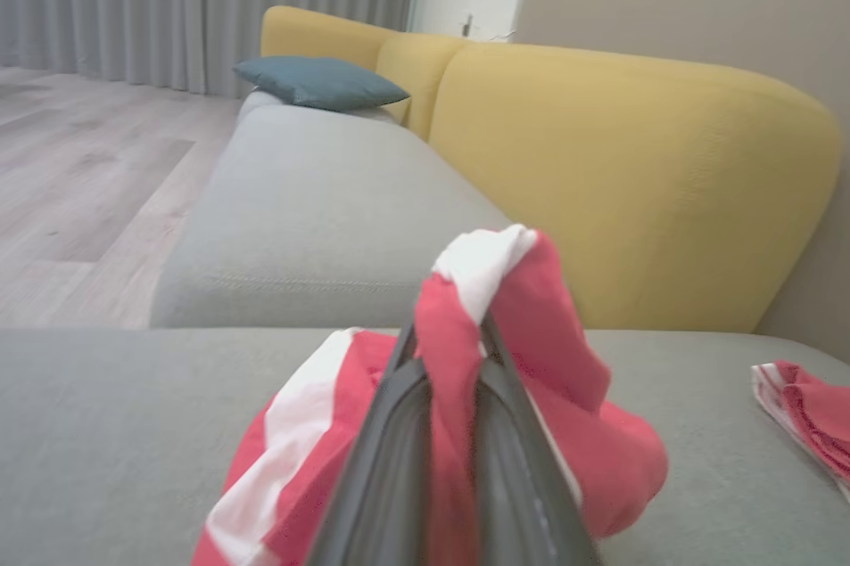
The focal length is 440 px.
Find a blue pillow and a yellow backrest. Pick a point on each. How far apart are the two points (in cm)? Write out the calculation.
Blue pillow: pixel (322, 83), depth ≈ 146.7 cm
Yellow backrest: pixel (663, 159), depth ≈ 57.8 cm
Gap across the image ≈ 85.5 cm
Depth gap = 146.7 - 57.8 = 88.9 cm
Total distance = √(gap across the image² + depth gap²) = √(85.5² + 88.9²) = 123.3 cm
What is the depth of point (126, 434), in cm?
23.6
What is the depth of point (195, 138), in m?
2.094
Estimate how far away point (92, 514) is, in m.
0.193
